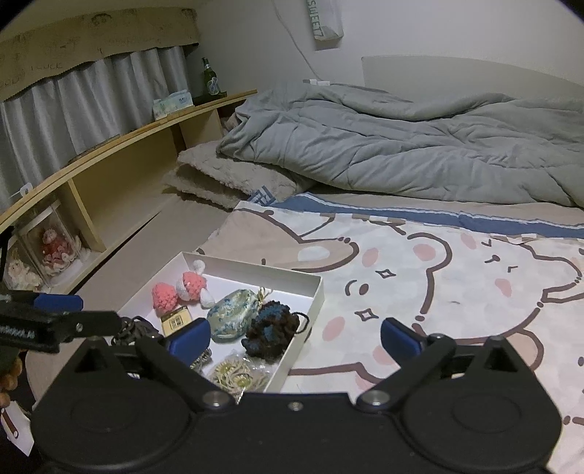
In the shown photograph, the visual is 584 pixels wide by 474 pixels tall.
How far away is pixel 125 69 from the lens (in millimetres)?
798

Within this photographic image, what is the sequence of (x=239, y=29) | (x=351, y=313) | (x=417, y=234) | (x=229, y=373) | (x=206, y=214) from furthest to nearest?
(x=239, y=29)
(x=206, y=214)
(x=417, y=234)
(x=351, y=313)
(x=229, y=373)

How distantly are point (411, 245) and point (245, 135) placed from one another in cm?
52.4

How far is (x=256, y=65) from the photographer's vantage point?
1109 mm

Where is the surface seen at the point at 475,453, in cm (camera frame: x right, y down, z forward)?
(3.3, 3.8, 3.2)

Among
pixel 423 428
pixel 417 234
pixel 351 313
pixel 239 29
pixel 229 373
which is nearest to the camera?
pixel 423 428

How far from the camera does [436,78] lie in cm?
83.3

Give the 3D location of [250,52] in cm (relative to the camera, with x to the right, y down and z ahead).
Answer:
(-23.5, -99.5, 106.7)

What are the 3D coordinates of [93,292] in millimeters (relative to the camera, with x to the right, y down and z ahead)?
(-526, 101, 552)

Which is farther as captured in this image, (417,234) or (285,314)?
(417,234)

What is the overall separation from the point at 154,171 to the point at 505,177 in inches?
50.17

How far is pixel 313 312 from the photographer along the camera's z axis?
38.5 centimetres

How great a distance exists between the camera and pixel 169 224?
0.764 m

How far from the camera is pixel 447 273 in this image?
41.1cm

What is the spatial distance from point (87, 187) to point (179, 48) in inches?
35.08

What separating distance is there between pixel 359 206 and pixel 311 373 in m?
0.447

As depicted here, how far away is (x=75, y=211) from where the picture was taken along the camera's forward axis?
58.6 centimetres

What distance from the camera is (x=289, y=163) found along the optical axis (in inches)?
28.76

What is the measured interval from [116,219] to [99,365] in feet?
3.198

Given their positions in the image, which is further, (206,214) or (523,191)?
(206,214)

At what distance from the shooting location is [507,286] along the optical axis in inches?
13.79

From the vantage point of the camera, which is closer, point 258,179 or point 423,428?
point 423,428

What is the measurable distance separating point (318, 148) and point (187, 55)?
1.178 m
